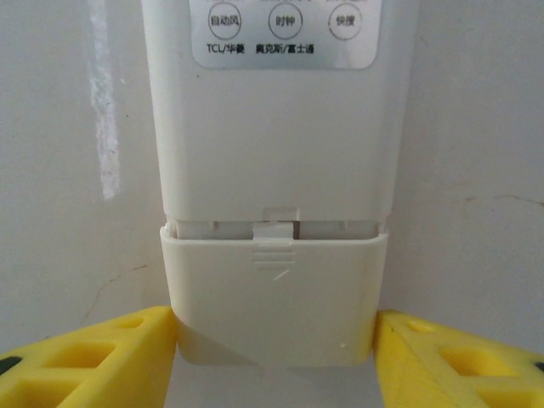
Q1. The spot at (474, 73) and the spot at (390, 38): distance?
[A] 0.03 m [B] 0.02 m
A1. A

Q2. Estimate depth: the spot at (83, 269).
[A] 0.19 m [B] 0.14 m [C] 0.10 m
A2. C

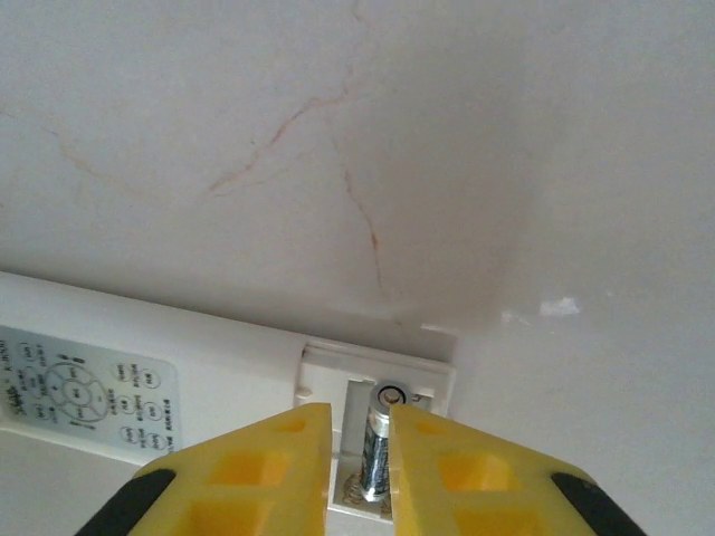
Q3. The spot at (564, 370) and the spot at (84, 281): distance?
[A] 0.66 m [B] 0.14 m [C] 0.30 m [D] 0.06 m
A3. B

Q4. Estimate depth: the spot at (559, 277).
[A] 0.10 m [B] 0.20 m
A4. A

